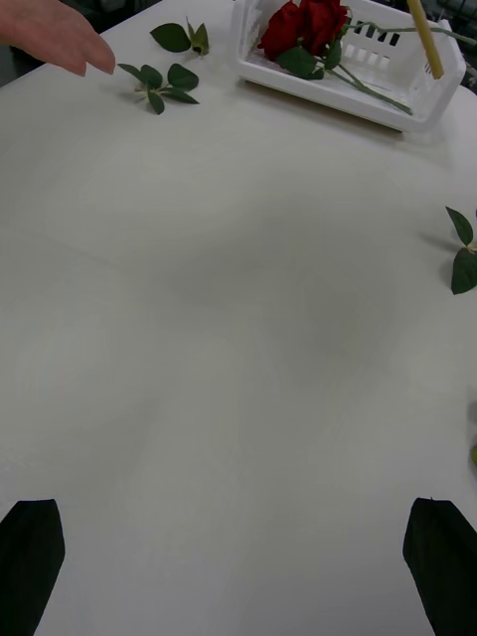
Q: Camera-to-point at [107, 280] range? Reply in plain English.
A: 36.4 centimeters or so.
Q: how far away is the point at [216, 253] from the camera in this shot
Reply in plain English.
A: It's roughly 41.3 centimeters from the lens.
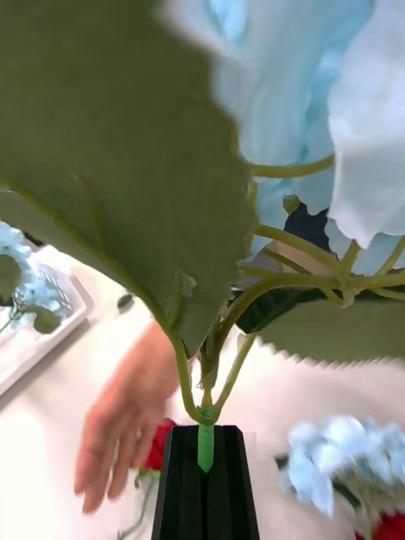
Q: Camera-to-point at [41, 278] range? Reply in plain English.
A: 75.6 centimeters or so.
Q: how far away is the point at [274, 522] from the camera in this shot
Reply in plain English.
A: It's roughly 38.9 centimeters from the lens.
